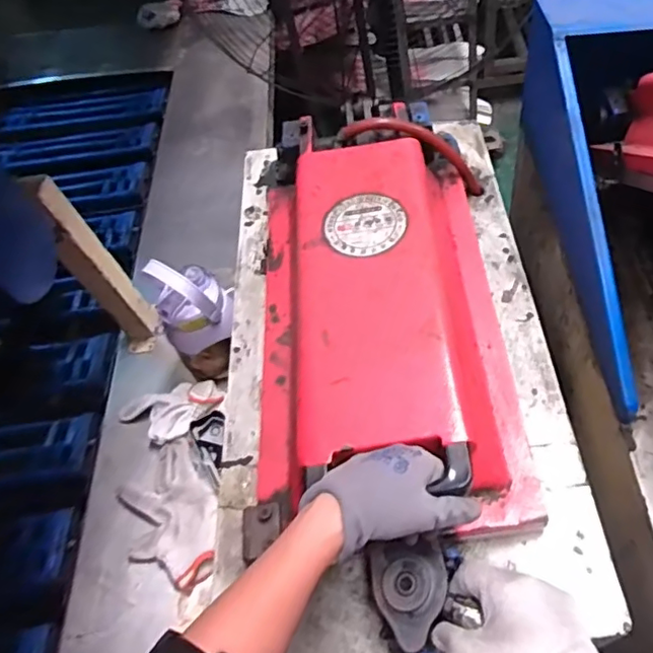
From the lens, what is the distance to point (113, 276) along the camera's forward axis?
0.884m

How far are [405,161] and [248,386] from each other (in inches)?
13.45

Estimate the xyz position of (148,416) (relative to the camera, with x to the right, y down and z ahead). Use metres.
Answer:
(-0.251, 0.124, 0.924)

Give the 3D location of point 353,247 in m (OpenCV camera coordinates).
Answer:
(0.032, -0.090, 0.668)

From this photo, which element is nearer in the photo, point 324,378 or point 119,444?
point 324,378

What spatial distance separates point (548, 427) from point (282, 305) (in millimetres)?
351

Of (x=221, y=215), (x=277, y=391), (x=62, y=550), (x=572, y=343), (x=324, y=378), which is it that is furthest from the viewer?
(x=221, y=215)

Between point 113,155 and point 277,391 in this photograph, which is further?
point 113,155

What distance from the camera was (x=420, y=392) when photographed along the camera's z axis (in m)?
0.581

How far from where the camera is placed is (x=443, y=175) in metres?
0.825

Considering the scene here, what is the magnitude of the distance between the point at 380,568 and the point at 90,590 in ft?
1.437

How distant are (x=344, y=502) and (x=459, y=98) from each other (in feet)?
5.474

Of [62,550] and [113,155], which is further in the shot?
[113,155]

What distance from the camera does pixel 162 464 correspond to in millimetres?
882

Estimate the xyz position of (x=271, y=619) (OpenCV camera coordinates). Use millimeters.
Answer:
(-34, 197, 444)

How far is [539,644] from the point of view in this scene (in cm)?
47.5

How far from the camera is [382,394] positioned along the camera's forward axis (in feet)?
1.918

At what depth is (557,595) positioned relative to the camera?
512mm

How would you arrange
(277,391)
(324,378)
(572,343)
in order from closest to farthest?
(324,378) → (277,391) → (572,343)

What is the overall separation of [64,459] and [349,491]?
622 millimetres

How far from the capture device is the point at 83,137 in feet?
4.472

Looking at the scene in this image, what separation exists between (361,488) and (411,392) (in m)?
0.126

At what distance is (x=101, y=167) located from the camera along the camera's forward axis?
125.4cm
